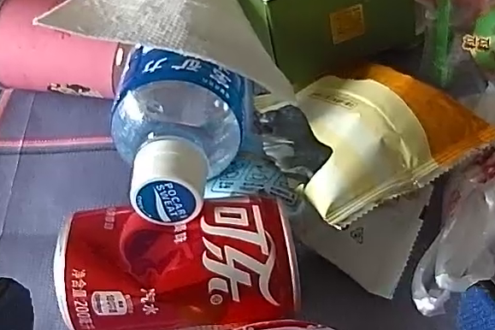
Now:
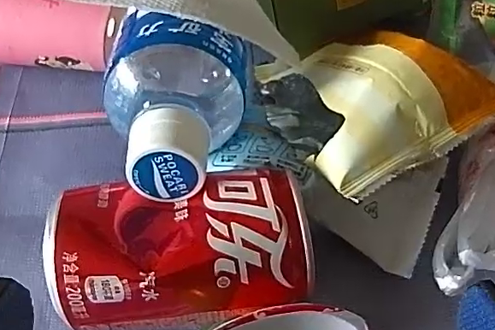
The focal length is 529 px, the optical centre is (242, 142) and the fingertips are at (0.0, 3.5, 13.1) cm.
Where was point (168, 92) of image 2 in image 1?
[170, 124]
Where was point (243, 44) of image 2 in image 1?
[240, 79]
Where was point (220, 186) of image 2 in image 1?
[216, 212]
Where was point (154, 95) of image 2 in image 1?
[157, 127]
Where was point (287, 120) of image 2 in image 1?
[282, 150]
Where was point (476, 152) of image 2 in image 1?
[458, 182]
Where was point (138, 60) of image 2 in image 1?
[143, 94]
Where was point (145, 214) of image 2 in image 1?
[148, 236]
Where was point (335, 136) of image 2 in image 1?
[323, 167]
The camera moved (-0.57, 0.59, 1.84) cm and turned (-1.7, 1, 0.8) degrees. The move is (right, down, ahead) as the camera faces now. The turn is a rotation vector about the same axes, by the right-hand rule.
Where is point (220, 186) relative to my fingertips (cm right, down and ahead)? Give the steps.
Match in image 1: (216, 212)
Lens distortion: small
Without the rotation = (216, 212) rotated by (1.7, -1, -0.8) degrees = (208, 197)
Shift in x = 208 - 220 = -12 px
Pixels from centre = 208 - 242 = -34 px
Depth = (focal length * move right - pixels from centre * move ahead) / shift = (529 * (-0.57) - (-34) * 1.84) / (-12) = (-301.53 - (-62.56)) / (-12) = -238.97 / (-12) = 19.9 cm
Right of the camera = (x - centre x) * depth / focal length = (220 - 242) * 19.9 / 529 = -0.8 cm
Down from the camera = (y - centre y) * depth / focal length = (186 - 142) * 19.9 / 529 = 1.7 cm
Offset = (right, down, depth) - fingertips = (-0.8, 1.7, 19.9) - (0.0, 3.5, 13.1) = (-0.8, -1.8, 6.8) cm
Between the fingers? no
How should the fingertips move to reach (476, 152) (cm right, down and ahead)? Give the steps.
Match in image 1: (458, 182)
Lens distortion: too large to triangulate
Estimated depth: about 22.4 cm
Right of the camera: about 10.7 cm
Down from the camera: about 0.4 cm
Offset = (right, down, depth) - fingertips = (10.7, 0.4, 22.4) - (0.0, 3.5, 13.1) = (10.7, -3.1, 9.3) cm
Between the fingers? no
